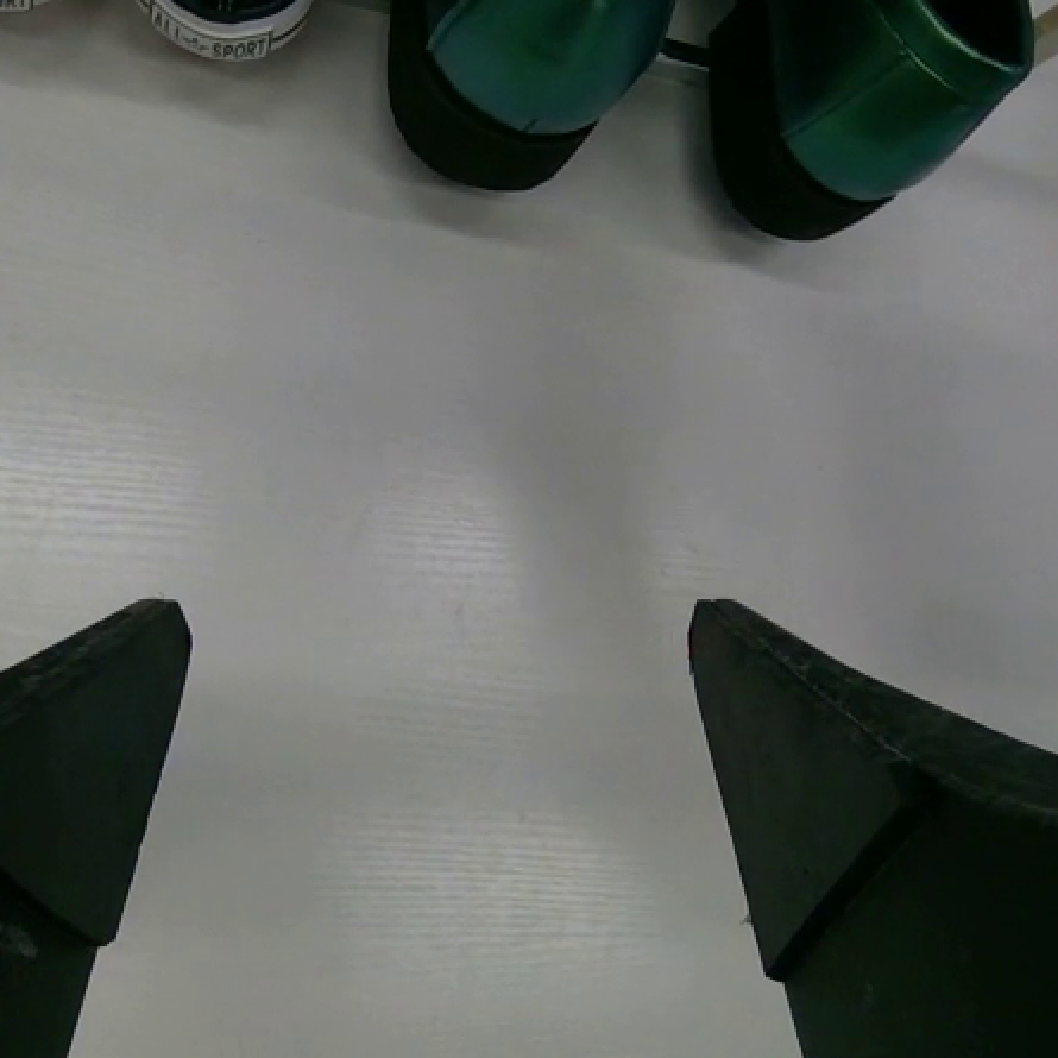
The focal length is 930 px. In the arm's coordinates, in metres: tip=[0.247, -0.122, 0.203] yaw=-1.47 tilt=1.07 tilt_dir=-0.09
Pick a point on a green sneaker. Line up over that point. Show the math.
Green sneaker: at (521, 29)
Going straight down, the gripper lands at: (275, 640)
Gap right in the picture ≈ 0.051 m
Gap up in the picture ≈ 0.174 m
Picture right, in the arm's axes = (cos(yaw), sin(yaw)) = (cos(-1.47), sin(-1.47)) = (0.101, -0.995)
Picture up, in the arm's axes = (-sin(yaw), cos(yaw)) = (0.995, 0.101)
Move = gap right × picture right + gap up × picture up = 0.051 × (0.101, -0.995) + 0.174 × (0.995, 0.101) = (0.178, -0.033) m
New position = tip + move = (0.247, -0.122) + (0.178, -0.033) = (0.425, -0.155) m
Length of the move = √(0.178² + (-0.033)²) = 0.181 m
Lined up before the move (within 0.02 m)? 0.181 ≥ 0.02, so no
